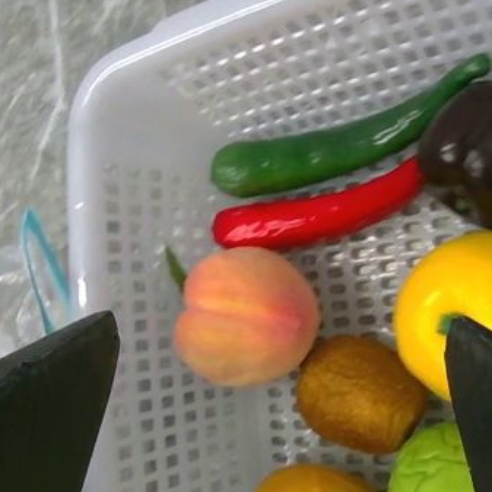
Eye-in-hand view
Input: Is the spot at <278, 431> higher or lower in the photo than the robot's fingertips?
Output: lower
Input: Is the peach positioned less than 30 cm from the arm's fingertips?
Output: yes
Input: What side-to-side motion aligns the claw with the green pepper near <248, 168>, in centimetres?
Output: left by 2.3 cm
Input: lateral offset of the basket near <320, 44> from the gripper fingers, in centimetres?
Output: right by 1.5 cm
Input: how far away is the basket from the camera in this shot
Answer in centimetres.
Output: approximately 26.7 cm
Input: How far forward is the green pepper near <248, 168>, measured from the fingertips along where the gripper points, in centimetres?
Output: approximately 16.0 cm
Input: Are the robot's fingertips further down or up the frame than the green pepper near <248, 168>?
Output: down
